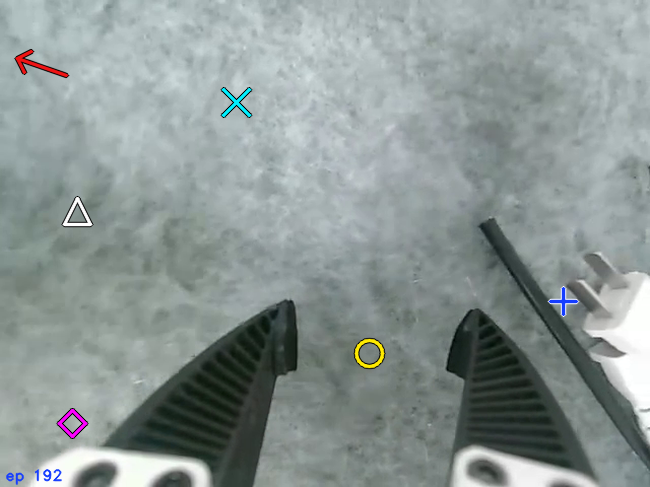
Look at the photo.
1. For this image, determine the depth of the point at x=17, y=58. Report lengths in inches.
4.8in
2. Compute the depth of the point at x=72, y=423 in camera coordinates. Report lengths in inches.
4.9in
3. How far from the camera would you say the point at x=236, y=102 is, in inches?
5.2in
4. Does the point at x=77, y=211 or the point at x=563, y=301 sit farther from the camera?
the point at x=563, y=301
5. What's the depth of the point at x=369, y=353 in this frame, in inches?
5.4in
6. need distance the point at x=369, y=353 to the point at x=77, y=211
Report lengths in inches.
3.6in
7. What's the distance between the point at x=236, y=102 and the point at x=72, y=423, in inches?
3.9in
